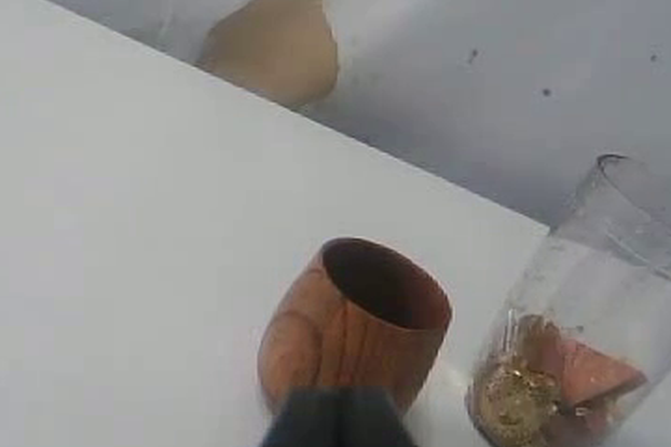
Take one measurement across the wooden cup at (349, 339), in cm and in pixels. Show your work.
Physical size ≈ 7.0 cm
Opposite edges: (276, 308), (427, 372)
Apparent size = √((427 - 276)² + (372 - 308)²) = 164 px
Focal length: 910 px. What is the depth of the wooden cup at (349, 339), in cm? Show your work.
Distance from the camera = focal length × physical size / apparent size = 910 × 7.0 / 164 = 38.8 cm
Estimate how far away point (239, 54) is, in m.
0.77
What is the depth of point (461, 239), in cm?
68.0
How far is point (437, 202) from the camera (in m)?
0.72
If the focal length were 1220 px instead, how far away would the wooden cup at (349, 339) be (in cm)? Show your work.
Distance from the camera = focal length × physical size / apparent size = 1220 × 7.0 / 164 = 52.1 cm
